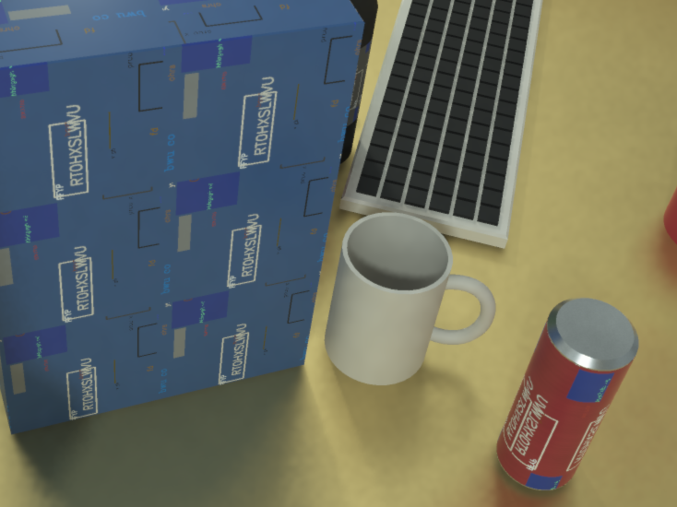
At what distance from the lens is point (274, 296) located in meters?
0.70

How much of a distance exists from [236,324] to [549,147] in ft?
1.23

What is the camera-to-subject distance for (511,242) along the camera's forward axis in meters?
0.87

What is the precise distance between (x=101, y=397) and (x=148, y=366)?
37mm

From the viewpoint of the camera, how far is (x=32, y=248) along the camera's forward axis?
589mm

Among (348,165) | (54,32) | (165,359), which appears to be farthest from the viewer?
(348,165)

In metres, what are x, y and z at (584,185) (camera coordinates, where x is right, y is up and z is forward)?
(0.202, 0.056, 0.928)

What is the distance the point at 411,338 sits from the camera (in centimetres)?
73.1

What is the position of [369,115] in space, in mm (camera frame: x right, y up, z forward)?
(25, 114, 932)

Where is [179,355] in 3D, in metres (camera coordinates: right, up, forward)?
(-0.099, -0.063, 0.704)

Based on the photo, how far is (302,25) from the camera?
21.75 inches

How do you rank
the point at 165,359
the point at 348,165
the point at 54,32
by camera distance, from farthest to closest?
1. the point at 348,165
2. the point at 165,359
3. the point at 54,32

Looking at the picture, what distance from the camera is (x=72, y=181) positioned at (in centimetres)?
56.5

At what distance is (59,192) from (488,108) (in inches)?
18.82

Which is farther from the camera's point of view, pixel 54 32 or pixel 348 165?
pixel 348 165

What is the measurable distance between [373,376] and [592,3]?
54.0 cm

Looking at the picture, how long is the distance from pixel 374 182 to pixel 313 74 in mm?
304

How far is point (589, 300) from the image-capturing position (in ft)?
2.15

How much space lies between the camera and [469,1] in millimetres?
1060

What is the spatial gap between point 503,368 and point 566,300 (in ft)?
0.47

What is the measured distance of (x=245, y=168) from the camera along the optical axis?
1.986 feet

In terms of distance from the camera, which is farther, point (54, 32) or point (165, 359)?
point (165, 359)
